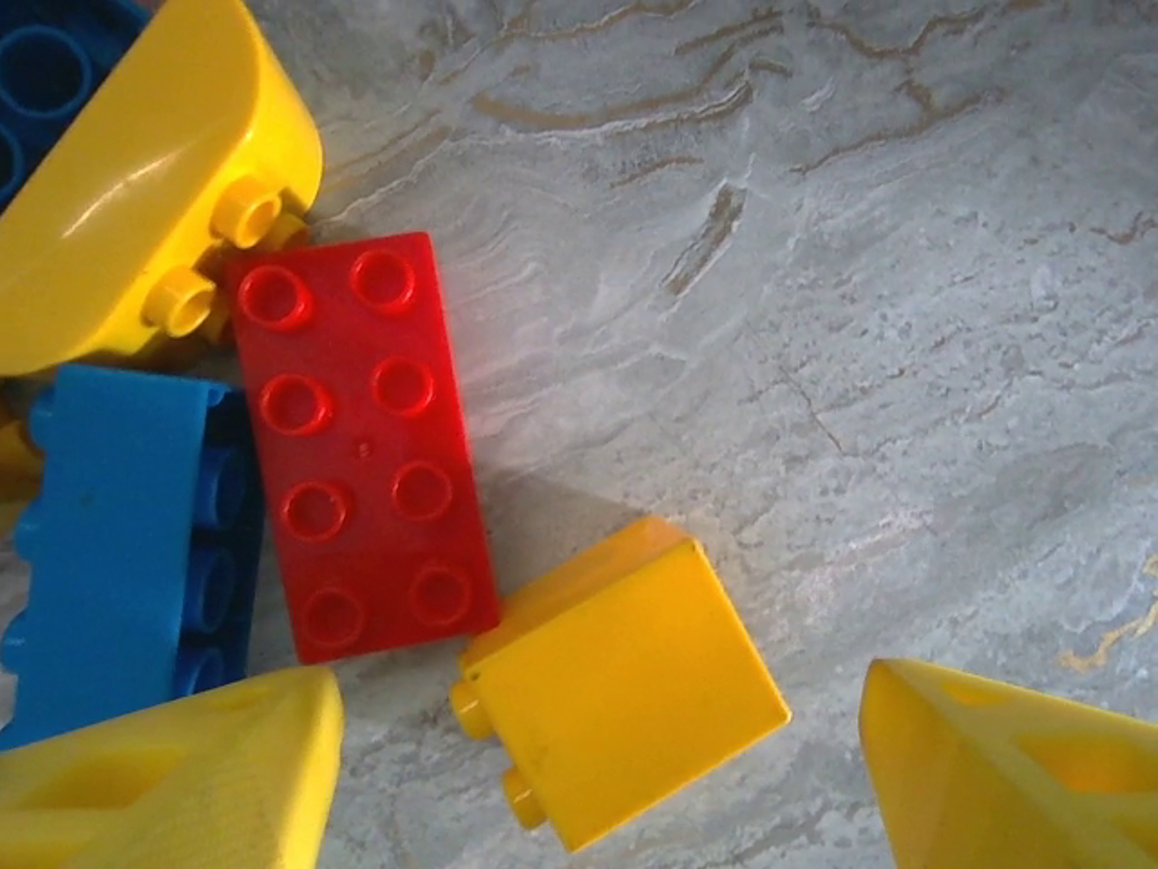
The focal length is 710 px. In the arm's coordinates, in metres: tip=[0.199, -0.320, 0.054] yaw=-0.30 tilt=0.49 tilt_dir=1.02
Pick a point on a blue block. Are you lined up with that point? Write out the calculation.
Blue block: at (138, 534)
Going straight down, the gripper lands at: (589, 681)
Offset right in the picture ≈ -0.060 m
Offset up in the picture ≈ 0.022 m
Picture right, in the arm's axes = (cos(yaw), sin(yaw)) = (cos(-0.30), sin(-0.30)) = (0.955, -0.296)
Picture up, in the arm's axes = (-sin(yaw), cos(yaw)) = (0.296, 0.955)
Move = offset right × picture right + offset up × picture up = -0.060 × (0.955, -0.296) + 0.022 × (0.296, 0.955) = (-0.051, 0.039) m
New position = tip + move = (0.199, -0.320) + (-0.051, 0.039) = (0.148, -0.281) m
Distance to move = √((-0.051)² + 0.039²) = 0.064 m
Lined up (within 0.02 m)? 0.064 ≥ 0.02, so no
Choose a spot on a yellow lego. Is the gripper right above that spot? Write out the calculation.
Yellow lego: at (621, 679)
Going straight down, the gripper lands at: (589, 681)
Offset right in the picture ≈ 0.005 m
Offset up in the picture ≈ 0.001 m
Picture right, in the arm's axes = (cos(yaw), sin(yaw)) = (cos(-0.30), sin(-0.30)) = (0.955, -0.296)
Picture up, in the arm's axes = (-sin(yaw), cos(yaw)) = (0.296, 0.955)
Move = offset right × picture right + offset up × picture up = 0.005 × (0.955, -0.296) + 0.001 × (0.296, 0.955) = (0.005, -0.001) m
New position = tip + move = (0.199, -0.320) + (0.005, -0.001) = (0.204, -0.321) m
Distance to move = √(0.005² + (-0.001)²) = 0.005 m
Lined up (within 0.02 m)? 0.005 < 0.02, so yes
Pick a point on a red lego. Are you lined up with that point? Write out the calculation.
Red lego: at (339, 326)
Going straight down, the gripper lands at: (589, 681)
Offset right in the picture ≈ -0.036 m
Offset up in the picture ≈ 0.053 m
Picture right, in the arm's axes = (cos(yaw), sin(yaw)) = (cos(-0.30), sin(-0.30)) = (0.955, -0.296)
Picture up, in the arm's axes = (-sin(yaw), cos(yaw)) = (0.296, 0.955)
Move = offset right × picture right + offset up × picture up = -0.036 × (0.955, -0.296) + 0.053 × (0.296, 0.955) = (-0.019, 0.061) m
New position = tip + move = (0.199, -0.320) + (-0.019, 0.061) = (0.180, -0.259) m
Distance to move = √((-0.019)² + 0.061²) = 0.064 m
Lined up (within 0.02 m)? 0.064 ≥ 0.02, so no
